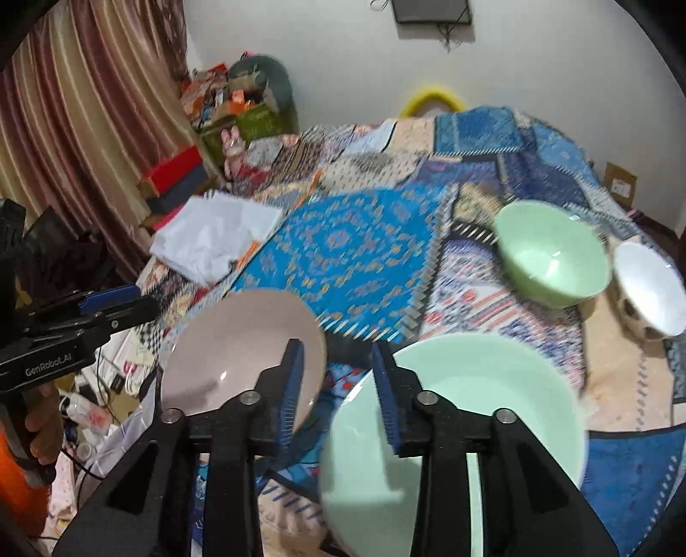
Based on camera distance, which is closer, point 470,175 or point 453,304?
point 453,304

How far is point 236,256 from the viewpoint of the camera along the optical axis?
63.8 centimetres

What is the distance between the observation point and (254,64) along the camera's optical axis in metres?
1.203

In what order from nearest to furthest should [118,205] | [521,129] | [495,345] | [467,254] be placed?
[495,345] < [467,254] < [521,129] < [118,205]

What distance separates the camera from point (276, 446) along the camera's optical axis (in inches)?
2.46

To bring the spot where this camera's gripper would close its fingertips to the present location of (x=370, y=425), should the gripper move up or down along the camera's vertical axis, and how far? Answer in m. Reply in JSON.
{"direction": "down", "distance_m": 0.062}

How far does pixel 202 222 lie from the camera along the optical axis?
72.0 centimetres

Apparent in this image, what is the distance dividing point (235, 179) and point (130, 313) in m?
0.943

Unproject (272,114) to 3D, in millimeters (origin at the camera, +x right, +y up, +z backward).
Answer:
(-403, 1081, -1403)

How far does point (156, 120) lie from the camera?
3.741ft

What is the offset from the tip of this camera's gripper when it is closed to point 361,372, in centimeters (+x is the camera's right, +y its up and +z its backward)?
(2.1, -3.8, -8.5)

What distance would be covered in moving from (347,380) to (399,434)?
0.155 metres

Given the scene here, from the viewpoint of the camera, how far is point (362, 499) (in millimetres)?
131

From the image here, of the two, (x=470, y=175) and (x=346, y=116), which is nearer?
(x=470, y=175)

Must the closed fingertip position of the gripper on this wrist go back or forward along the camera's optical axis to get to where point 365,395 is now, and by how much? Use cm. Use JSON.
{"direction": "forward", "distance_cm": 4.7}

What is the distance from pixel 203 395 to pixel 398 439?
211mm

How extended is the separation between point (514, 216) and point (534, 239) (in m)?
0.041

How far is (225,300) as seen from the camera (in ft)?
0.799

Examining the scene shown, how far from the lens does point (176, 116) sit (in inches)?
48.12

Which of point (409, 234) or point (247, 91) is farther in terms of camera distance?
point (247, 91)

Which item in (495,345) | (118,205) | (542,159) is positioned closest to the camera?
(495,345)

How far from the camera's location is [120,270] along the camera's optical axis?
126.4 centimetres

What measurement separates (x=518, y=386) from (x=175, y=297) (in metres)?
0.707

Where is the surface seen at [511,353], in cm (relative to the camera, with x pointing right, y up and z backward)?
(13.5, -5.2, -16.5)

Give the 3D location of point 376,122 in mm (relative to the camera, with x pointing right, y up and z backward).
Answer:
(253, 1006, -1415)

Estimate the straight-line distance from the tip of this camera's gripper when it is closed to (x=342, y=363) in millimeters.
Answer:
103

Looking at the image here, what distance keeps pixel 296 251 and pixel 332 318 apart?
11.9 centimetres
